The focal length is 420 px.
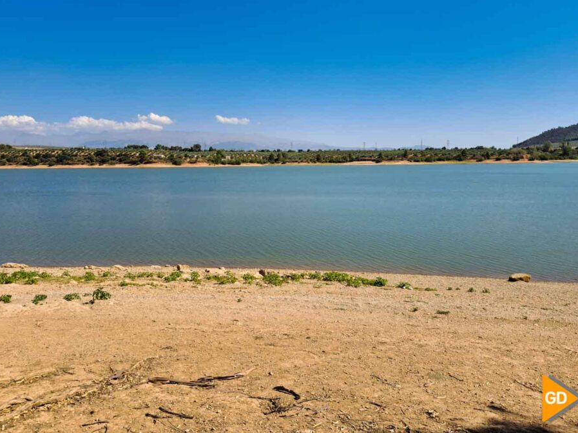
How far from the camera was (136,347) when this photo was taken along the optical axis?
698 centimetres

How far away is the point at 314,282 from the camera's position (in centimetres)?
1279

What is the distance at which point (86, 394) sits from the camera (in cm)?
535

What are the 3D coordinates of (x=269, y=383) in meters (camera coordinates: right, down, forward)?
(-0.28, 2.29, 5.76)

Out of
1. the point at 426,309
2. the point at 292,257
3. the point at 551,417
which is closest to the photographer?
the point at 551,417

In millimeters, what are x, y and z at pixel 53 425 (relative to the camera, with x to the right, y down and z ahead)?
(-2658, 2368, 4690)

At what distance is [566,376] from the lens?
6289 millimetres

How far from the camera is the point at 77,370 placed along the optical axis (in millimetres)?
5999

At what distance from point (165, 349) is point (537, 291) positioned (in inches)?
416

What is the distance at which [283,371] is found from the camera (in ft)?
20.1

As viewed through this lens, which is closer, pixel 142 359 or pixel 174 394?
pixel 174 394

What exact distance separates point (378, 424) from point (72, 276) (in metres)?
11.2

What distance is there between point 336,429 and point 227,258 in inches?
519

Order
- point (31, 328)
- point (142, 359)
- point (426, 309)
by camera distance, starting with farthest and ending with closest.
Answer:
point (426, 309), point (31, 328), point (142, 359)

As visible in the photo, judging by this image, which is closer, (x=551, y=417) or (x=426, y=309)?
(x=551, y=417)

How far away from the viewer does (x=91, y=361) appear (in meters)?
6.36

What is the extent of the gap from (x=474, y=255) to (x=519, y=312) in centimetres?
842

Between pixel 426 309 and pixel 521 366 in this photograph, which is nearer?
pixel 521 366

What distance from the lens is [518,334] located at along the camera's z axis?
8.08 m

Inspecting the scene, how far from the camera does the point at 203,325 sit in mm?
8167

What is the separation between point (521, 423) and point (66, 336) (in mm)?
7011

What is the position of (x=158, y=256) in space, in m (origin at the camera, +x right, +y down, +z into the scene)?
(-5.61, 1.72, 17.95)

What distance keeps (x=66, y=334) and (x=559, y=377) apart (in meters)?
8.01
